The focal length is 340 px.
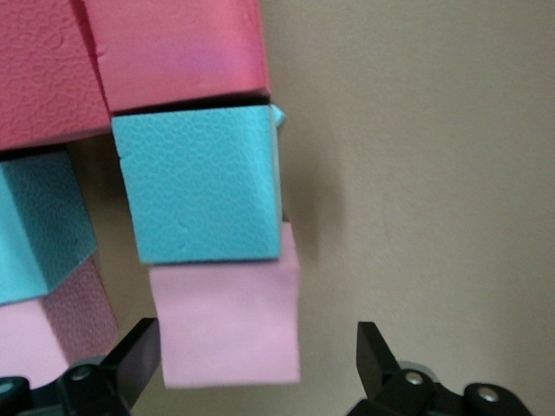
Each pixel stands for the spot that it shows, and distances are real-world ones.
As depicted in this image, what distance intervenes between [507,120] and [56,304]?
9.56 inches

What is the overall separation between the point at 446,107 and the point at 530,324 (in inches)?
5.76

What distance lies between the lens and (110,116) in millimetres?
124

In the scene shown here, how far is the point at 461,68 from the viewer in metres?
0.168

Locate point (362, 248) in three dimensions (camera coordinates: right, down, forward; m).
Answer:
(0.048, 0.021, 0.197)

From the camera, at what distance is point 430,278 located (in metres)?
0.201

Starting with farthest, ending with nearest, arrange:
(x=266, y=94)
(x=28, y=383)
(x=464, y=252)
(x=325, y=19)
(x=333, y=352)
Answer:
(x=333, y=352)
(x=464, y=252)
(x=325, y=19)
(x=266, y=94)
(x=28, y=383)

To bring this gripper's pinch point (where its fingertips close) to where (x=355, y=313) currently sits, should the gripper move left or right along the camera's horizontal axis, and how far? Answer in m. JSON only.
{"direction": "right", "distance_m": 0.057}

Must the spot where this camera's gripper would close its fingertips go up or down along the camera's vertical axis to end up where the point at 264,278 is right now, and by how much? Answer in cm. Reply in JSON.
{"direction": "up", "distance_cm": 3.5}

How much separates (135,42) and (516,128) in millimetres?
185

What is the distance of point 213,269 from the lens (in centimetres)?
13.9

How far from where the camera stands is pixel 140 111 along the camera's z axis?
12.5cm

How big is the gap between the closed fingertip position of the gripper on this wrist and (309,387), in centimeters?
8.8

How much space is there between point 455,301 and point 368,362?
0.104 m

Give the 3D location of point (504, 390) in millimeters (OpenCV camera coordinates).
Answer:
(65, 52, 97)

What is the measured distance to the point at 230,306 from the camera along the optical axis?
0.469 ft

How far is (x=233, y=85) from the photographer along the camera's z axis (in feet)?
0.390

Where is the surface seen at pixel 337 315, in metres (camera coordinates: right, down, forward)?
(0.036, 0.065, 0.209)

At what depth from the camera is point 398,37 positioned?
0.166 meters

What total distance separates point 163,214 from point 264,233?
40mm

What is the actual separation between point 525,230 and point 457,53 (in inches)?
4.19

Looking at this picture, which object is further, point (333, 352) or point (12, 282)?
point (333, 352)

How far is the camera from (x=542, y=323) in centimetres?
20.7

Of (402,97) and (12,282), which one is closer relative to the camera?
(12,282)

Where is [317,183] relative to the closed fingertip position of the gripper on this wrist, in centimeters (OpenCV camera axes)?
(3.1, -7.8, 2.3)

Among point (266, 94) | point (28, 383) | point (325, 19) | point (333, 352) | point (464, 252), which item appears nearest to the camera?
point (28, 383)

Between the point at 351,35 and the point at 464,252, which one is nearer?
the point at 351,35
